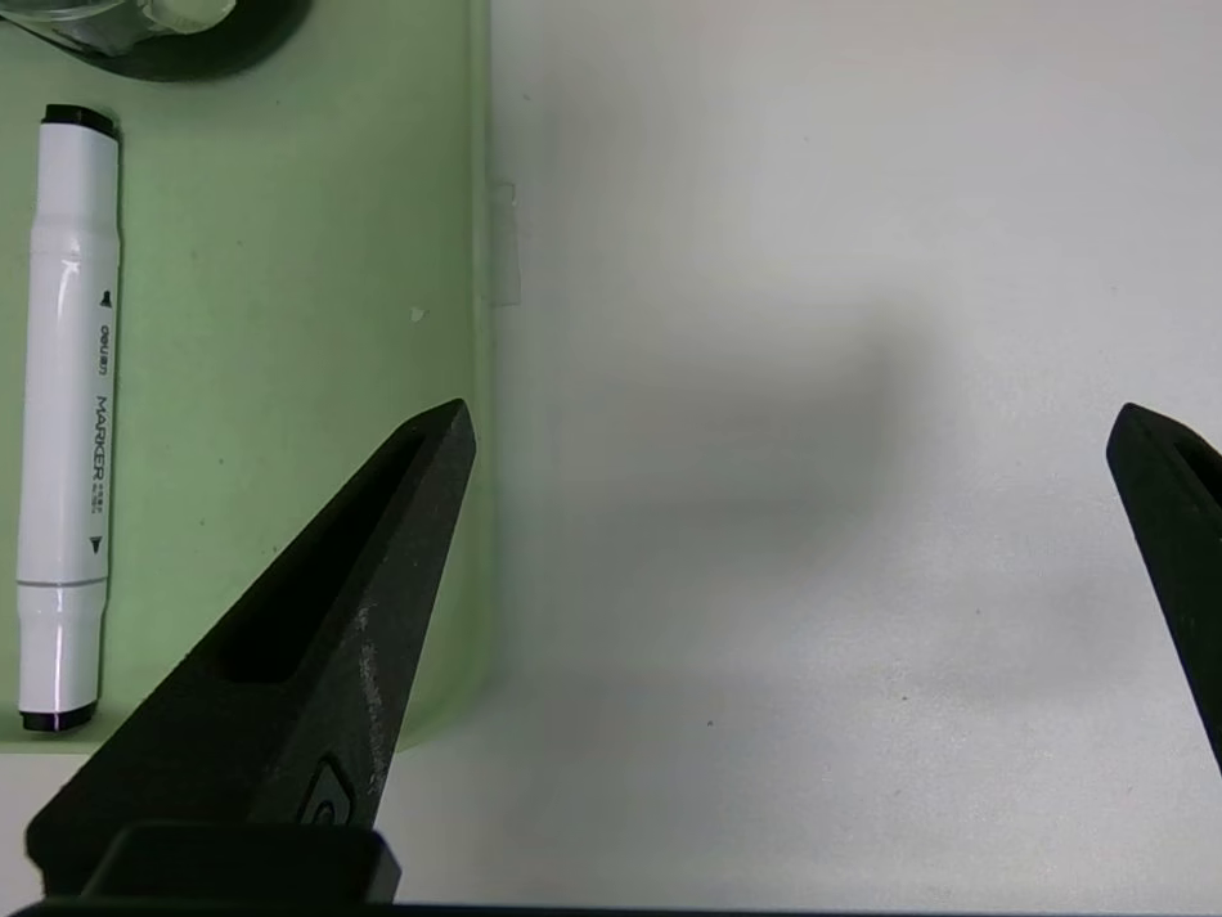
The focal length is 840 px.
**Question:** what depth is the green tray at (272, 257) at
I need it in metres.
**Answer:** around 0.210 metres

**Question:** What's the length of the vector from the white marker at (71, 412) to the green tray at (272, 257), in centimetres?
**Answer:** around 6.0 centimetres

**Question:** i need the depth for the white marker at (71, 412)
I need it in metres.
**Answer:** around 0.200 metres

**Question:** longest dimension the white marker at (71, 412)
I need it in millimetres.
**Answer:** around 151 millimetres

